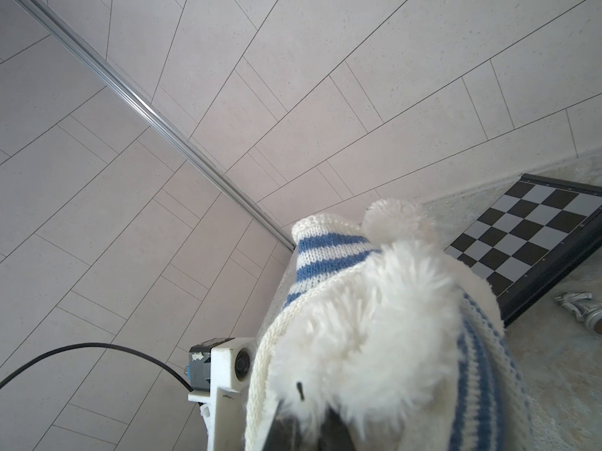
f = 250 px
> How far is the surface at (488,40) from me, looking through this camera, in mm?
~375 mm
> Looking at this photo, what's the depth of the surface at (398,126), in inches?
~19.9 in
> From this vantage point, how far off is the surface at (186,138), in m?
~0.775 m
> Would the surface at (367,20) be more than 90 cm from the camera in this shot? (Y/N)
N
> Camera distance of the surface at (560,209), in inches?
~13.2 in
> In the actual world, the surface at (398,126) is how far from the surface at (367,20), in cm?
~17.3 cm
